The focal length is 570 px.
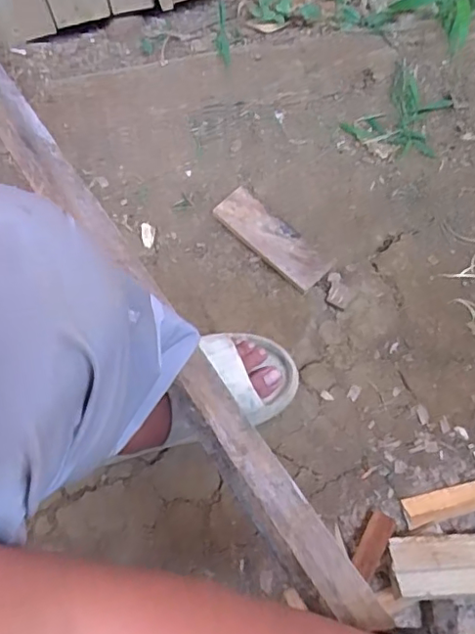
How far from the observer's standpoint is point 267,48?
0.922 metres

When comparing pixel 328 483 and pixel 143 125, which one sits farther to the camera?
pixel 143 125

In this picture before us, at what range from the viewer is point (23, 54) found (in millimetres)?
895

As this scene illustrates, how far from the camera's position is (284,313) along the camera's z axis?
0.758 m

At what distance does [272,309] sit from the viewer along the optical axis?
29.91 inches

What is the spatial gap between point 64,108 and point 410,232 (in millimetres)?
549

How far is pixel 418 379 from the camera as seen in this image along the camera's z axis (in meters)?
0.728

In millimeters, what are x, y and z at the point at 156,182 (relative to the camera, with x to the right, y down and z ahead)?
(-116, -194, 823)

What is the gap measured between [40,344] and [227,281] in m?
0.576

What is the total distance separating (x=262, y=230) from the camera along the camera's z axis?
780 millimetres

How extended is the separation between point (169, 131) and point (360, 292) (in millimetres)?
373

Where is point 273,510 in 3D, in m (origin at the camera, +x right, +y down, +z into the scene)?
(0.029, 0.156, 0.464)

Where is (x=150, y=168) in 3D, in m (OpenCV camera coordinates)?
(-0.127, -0.216, 0.831)

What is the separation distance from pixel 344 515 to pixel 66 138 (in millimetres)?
650

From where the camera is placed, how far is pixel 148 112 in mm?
861

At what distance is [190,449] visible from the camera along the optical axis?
69.4cm

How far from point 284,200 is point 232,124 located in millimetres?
148

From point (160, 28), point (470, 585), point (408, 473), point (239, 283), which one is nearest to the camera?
point (470, 585)

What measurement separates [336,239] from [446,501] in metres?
0.361

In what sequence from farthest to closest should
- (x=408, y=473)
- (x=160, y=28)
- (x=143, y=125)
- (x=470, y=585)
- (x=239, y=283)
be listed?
(x=160, y=28)
(x=143, y=125)
(x=239, y=283)
(x=408, y=473)
(x=470, y=585)

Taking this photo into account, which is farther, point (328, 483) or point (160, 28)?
point (160, 28)

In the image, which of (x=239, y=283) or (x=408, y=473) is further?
(x=239, y=283)

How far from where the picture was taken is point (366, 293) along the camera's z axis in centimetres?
76.5
